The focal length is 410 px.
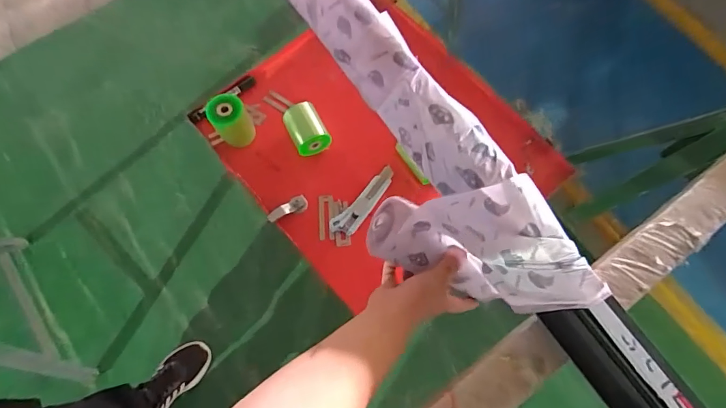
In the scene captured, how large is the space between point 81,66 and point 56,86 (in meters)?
0.137

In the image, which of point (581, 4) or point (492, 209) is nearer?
point (492, 209)

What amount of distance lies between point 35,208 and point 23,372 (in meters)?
0.890

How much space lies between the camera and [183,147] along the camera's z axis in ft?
4.881

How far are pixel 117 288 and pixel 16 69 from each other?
1164 mm

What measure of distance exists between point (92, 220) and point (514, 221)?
1.495 metres

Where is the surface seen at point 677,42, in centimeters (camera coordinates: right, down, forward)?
(117.5, -60.2, 153.0)

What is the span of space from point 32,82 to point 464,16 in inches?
78.98

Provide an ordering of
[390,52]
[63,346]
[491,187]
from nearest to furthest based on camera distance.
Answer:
[491,187] < [390,52] < [63,346]

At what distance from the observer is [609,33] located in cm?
171.4

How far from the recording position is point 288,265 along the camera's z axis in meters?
1.355

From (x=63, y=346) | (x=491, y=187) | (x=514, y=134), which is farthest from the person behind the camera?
(x=63, y=346)

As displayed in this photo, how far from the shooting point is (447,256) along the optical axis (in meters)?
0.502

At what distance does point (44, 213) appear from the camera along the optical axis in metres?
1.642

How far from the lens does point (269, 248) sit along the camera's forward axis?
140.8cm

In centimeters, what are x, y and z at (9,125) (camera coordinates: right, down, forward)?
(-147.0, -32.5, 170.8)

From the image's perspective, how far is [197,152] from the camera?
148.3cm

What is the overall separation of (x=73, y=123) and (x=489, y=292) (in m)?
1.986

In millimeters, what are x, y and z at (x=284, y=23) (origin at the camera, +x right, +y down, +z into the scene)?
(-341, -782, 1777)

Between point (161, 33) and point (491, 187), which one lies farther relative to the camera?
point (161, 33)

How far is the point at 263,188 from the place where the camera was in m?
0.761

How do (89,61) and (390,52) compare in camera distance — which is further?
(89,61)

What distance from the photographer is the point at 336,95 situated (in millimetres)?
783
